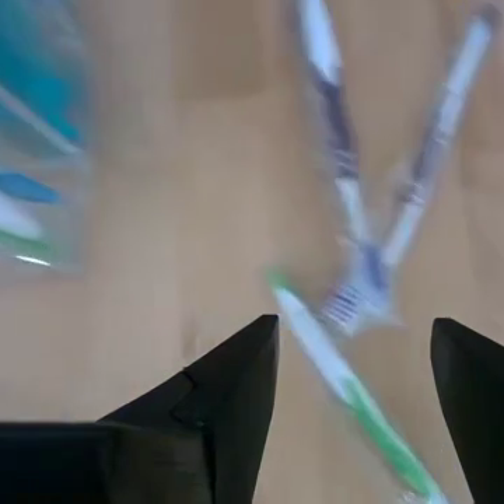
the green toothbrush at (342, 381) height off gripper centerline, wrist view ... 7 cm down
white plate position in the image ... no white plate visible
